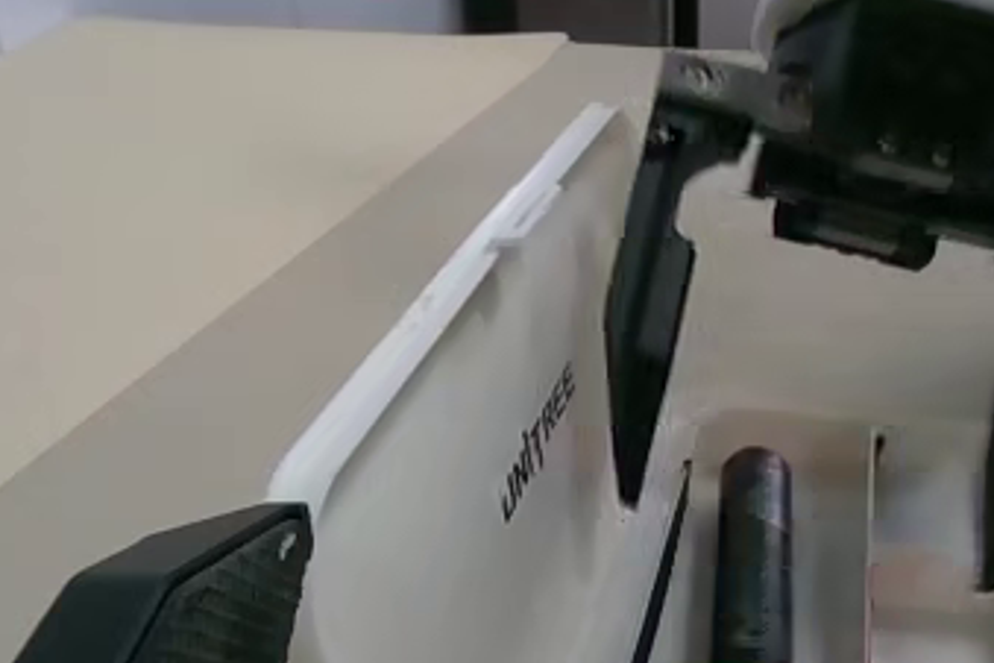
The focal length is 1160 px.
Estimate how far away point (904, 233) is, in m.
0.23
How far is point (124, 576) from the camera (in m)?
0.08
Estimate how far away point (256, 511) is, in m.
0.10
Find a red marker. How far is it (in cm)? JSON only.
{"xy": [749, 652], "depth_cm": 24.3}
